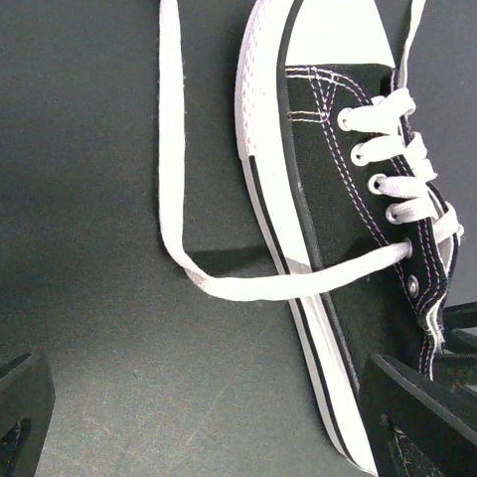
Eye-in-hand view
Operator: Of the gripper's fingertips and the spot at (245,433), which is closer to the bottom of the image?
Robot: the spot at (245,433)
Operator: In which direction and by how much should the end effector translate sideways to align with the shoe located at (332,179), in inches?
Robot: 2.1 right
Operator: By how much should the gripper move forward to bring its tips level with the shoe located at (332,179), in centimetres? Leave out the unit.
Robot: 9.3
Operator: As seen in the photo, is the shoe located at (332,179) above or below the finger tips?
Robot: above
